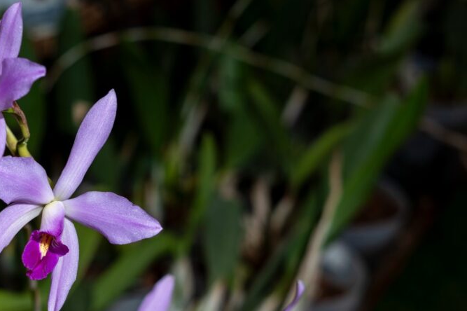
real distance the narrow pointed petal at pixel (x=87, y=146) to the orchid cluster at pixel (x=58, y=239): 39 mm
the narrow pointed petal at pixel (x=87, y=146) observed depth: 424 mm
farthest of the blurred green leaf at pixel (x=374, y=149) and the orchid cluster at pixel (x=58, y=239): the blurred green leaf
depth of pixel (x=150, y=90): 817 mm
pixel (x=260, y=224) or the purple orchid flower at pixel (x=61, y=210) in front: the purple orchid flower at pixel (x=61, y=210)
